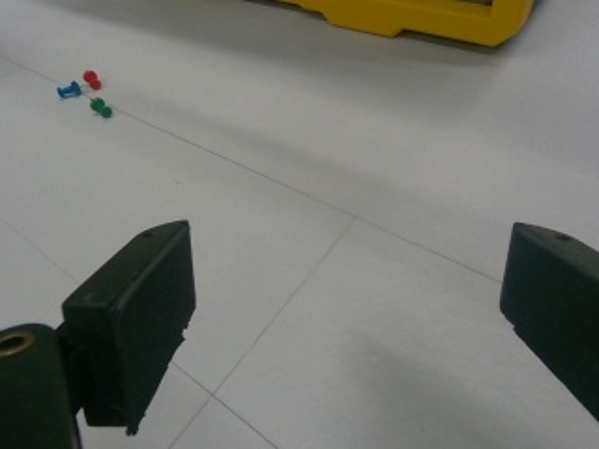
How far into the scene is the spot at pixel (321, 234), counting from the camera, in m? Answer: 0.187 m.
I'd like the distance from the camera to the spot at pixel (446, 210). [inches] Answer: 7.3 in.
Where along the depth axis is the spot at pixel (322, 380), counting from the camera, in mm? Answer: 146 mm.
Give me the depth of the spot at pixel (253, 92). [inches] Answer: 10.4 in.
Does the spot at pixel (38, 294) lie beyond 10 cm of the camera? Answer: Yes.
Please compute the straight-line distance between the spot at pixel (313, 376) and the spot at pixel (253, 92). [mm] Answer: 186 mm.
